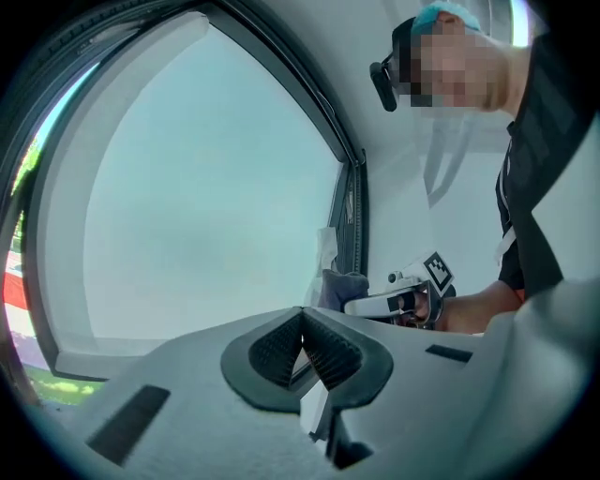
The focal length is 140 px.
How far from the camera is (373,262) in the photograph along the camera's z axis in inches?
21.99

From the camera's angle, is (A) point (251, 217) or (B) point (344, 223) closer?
(A) point (251, 217)

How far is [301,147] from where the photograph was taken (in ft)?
1.388

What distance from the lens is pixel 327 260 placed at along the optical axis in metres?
0.583

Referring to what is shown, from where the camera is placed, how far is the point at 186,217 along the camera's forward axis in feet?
0.709

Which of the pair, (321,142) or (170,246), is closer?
(170,246)

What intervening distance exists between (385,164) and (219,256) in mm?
777

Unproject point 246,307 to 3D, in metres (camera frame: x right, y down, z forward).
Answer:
(-0.148, 0.188, 0.345)

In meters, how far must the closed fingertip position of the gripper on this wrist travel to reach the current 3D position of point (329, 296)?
0.075

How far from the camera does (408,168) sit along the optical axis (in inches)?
20.67

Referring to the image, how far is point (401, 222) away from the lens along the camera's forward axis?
0.518 metres

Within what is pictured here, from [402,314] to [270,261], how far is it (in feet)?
1.094

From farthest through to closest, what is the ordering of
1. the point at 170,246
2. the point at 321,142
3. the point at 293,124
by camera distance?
the point at 321,142, the point at 293,124, the point at 170,246

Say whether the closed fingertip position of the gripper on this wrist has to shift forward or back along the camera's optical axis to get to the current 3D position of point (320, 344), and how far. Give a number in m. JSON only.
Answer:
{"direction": "back", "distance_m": 0.029}

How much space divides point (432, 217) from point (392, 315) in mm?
533

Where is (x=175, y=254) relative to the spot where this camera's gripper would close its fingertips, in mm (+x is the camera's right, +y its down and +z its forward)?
(-236, -24, 98)

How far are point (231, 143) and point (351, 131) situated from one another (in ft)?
1.532

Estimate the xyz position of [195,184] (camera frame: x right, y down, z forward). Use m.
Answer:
(-0.197, -0.102, 0.219)

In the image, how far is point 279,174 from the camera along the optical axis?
37.7cm

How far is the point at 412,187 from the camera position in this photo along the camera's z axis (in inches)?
19.91

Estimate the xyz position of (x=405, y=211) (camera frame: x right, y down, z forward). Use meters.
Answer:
(0.443, -0.115, 0.515)

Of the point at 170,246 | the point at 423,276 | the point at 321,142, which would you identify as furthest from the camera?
the point at 321,142

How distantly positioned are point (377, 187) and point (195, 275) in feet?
2.439

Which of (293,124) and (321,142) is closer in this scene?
(293,124)

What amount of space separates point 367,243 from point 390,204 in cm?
20.0

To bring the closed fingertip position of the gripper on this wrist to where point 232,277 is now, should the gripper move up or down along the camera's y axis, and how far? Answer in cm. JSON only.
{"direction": "down", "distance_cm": 3.8}

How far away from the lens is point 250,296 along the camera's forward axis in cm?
35.5
